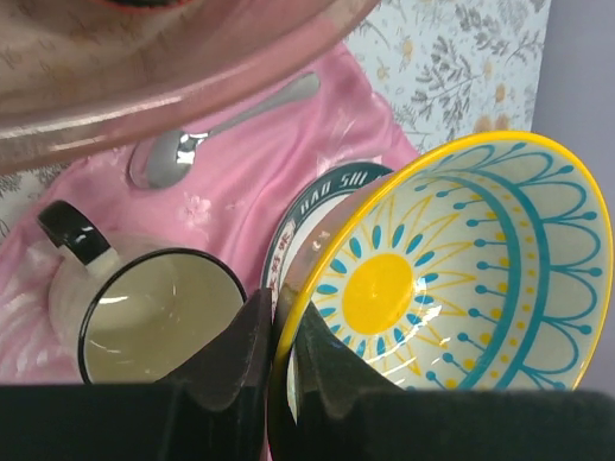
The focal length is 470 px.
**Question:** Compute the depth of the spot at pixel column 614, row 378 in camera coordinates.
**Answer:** 56.7 centimeters.

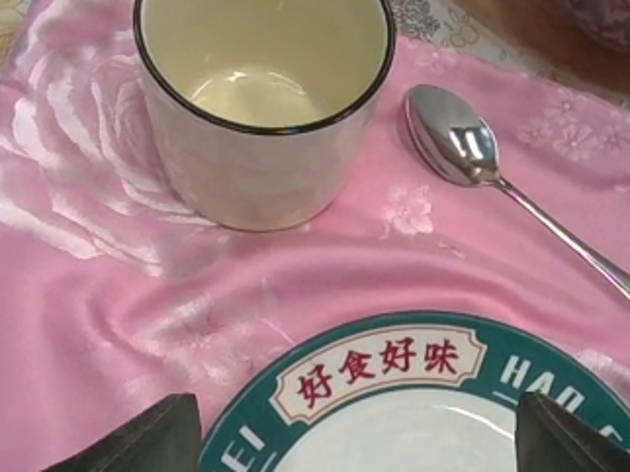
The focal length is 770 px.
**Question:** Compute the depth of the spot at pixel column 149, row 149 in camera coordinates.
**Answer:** 32.9 centimeters.

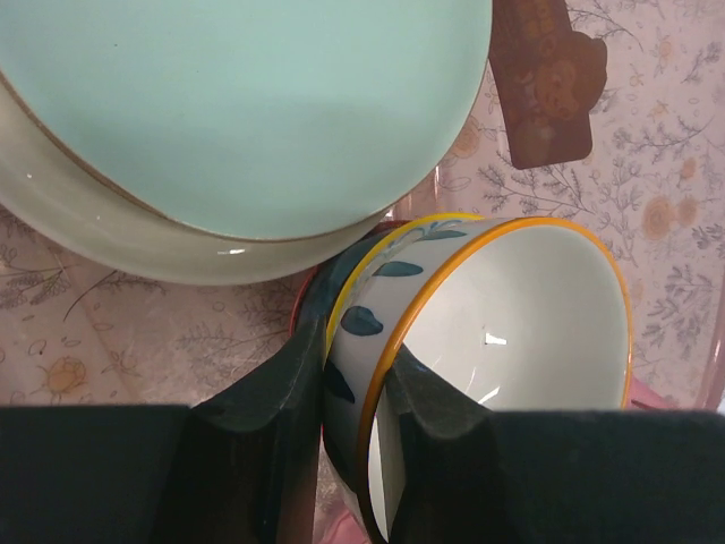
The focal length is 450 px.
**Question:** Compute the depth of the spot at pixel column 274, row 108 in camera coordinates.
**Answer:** 17.4 centimeters.

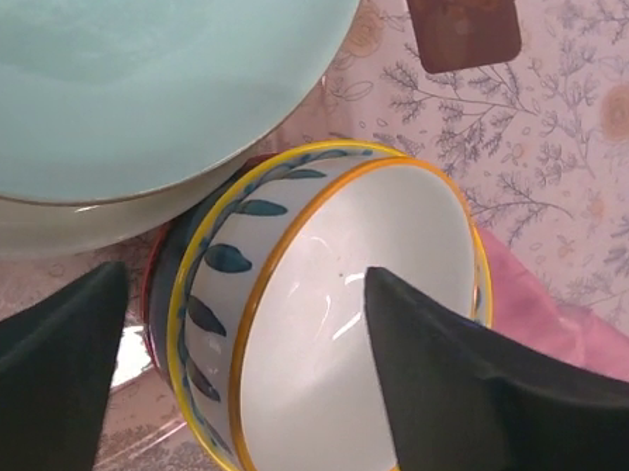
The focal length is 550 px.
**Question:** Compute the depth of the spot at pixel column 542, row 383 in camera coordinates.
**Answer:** 7.7 centimeters.

